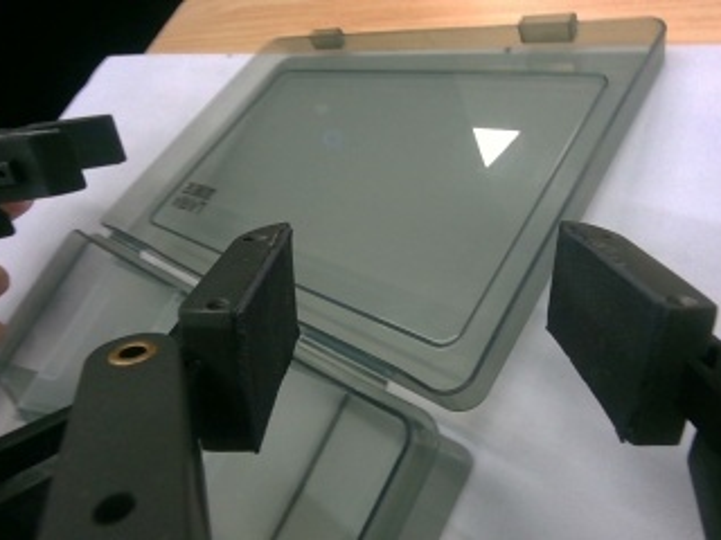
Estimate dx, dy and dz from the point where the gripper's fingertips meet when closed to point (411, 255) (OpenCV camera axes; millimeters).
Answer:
(2, -12, 58)

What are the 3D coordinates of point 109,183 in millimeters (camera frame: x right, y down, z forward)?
(-162, -56, 326)

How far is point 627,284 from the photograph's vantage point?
0.07m

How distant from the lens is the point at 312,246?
0.635 feet

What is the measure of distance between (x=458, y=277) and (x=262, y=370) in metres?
0.09

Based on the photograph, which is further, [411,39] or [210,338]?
[411,39]

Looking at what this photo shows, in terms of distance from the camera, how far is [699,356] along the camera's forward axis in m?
0.07

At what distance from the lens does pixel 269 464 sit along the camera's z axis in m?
0.16

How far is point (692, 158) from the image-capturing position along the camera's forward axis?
134mm

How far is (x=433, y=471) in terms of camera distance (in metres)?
0.11

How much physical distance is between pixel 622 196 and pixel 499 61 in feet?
0.27

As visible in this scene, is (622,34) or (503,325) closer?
(503,325)

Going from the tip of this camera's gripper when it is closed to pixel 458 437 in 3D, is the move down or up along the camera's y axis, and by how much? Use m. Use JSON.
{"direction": "down", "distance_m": 0.040}

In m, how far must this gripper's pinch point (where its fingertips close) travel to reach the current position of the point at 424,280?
0.05

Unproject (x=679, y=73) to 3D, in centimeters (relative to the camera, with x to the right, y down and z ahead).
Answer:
(10.1, -6.2, 14.8)

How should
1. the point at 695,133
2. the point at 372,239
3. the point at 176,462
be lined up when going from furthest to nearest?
the point at 372,239
the point at 695,133
the point at 176,462

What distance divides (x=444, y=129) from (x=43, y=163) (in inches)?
6.04

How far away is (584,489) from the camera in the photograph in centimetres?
11.3

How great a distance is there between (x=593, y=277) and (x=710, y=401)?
27 millimetres

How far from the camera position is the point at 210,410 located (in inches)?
3.05

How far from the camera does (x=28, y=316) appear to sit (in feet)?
0.72

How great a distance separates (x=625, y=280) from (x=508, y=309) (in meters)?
0.06

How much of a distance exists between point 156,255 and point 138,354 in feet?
0.53

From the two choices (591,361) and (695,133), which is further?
(695,133)

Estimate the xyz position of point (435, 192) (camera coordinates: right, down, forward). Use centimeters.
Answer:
(2.8, -2.8, 17.8)

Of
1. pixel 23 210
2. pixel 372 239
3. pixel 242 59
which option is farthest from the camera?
pixel 242 59

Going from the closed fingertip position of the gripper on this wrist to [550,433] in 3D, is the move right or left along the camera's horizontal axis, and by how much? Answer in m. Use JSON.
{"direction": "right", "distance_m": 0.034}
